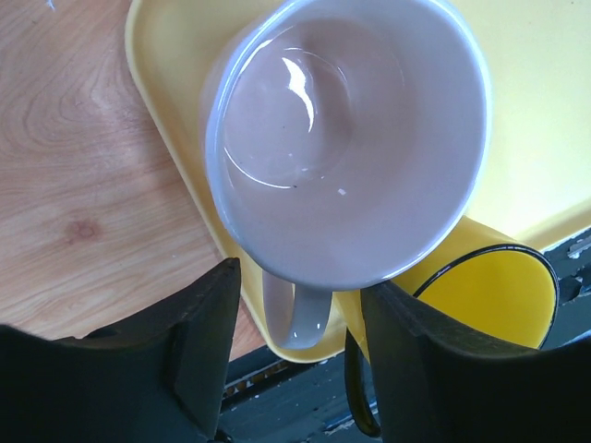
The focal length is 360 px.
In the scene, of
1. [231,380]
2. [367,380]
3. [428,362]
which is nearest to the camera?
[428,362]

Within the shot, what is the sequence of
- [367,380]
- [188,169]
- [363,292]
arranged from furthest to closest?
[367,380], [188,169], [363,292]

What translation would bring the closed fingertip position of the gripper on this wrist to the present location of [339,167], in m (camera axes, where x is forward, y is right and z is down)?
(0.017, 0.018, -0.045)

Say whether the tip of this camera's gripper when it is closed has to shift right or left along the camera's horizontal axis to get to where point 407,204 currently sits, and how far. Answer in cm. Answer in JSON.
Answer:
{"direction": "right", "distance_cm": 3.8}

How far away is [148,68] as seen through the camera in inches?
5.94

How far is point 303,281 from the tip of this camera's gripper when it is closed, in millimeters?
36

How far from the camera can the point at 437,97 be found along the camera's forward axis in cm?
11.5

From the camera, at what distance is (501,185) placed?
234 millimetres

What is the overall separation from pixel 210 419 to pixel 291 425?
0.19 m

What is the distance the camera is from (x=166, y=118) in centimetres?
15.9

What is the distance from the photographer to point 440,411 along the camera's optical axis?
0.208 ft

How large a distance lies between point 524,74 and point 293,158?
0.15 m

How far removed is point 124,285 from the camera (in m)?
0.19

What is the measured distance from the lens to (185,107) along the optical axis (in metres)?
0.16

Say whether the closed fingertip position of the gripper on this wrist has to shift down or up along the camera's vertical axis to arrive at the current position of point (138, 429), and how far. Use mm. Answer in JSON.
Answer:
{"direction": "down", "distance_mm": 18}

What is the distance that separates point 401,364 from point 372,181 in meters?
0.08

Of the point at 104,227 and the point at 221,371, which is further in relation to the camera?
the point at 104,227

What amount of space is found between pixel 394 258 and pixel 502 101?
6.00 inches

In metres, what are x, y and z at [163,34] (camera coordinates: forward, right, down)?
(0.149, -0.057, -0.079)

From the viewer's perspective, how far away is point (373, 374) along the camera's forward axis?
0.382 feet

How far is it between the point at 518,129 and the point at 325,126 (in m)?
0.13

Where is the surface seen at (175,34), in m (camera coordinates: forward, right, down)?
(0.150, -0.053, -0.080)

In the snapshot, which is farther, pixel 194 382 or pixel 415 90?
pixel 415 90

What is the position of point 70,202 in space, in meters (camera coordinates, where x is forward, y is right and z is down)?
(0.167, -0.108, -0.010)

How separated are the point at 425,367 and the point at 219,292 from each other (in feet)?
0.21

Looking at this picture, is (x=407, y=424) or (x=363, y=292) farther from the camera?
(x=363, y=292)

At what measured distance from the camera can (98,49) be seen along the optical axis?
0.485 feet
